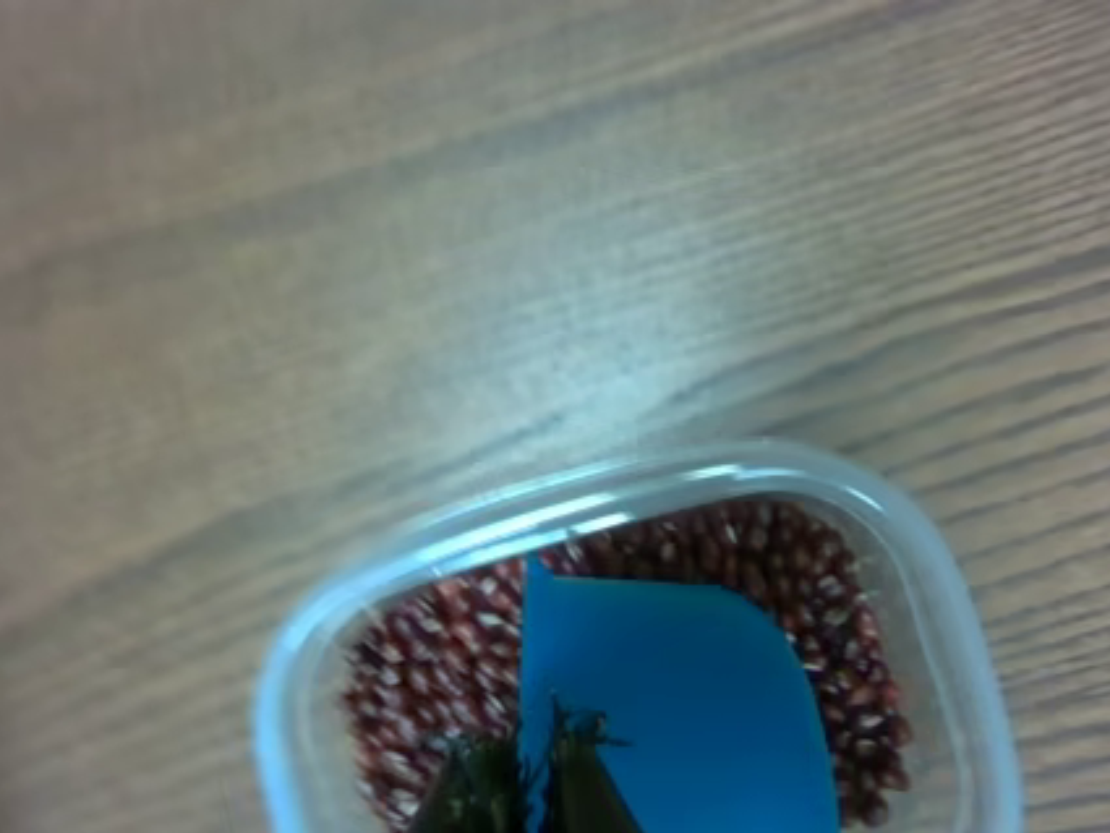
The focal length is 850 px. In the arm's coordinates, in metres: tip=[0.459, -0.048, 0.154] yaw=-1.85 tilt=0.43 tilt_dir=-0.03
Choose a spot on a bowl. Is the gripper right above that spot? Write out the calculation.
Bowl: pixel (586, 500)
Going straight down, the gripper lands at: (608, 577)
Gap right in the picture ≈ -0.001 m
Gap up in the picture ≈ 0.027 m
Picture right, in the arm's axes = (cos(yaw), sin(yaw)) = (cos(-1.85), sin(-1.85)) = (-0.276, -0.961)
Picture up, in the arm's axes = (-sin(yaw), cos(yaw)) = (0.961, -0.276)
Move = gap right × picture right + gap up × picture up = -0.001 × (-0.276, -0.961) + 0.027 × (0.961, -0.276) = (0.026, -0.006) m
New position = tip + move = (0.459, -0.048) + (0.026, -0.006) = (0.485, -0.054) m
Length of the move = √(0.026² + (-0.006)²) = 0.027 m
Lined up (within 0.02 m)? 0.027 ≥ 0.02, so no
